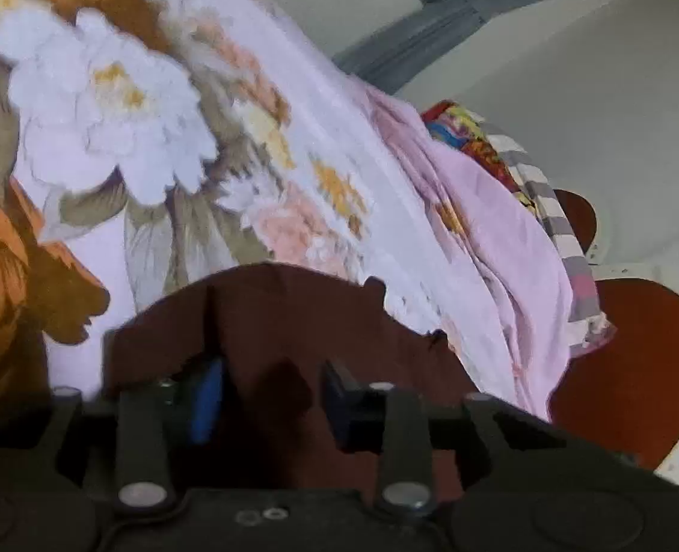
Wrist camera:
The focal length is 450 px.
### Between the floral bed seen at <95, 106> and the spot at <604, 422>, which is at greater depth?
the spot at <604, 422>

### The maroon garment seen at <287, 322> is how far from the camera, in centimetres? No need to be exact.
18 centimetres

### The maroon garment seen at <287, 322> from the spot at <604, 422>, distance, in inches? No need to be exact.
48 inches

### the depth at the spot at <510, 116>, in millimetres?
1683 millimetres

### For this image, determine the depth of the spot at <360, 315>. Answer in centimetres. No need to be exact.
25 centimetres

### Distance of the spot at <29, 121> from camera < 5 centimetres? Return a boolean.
false

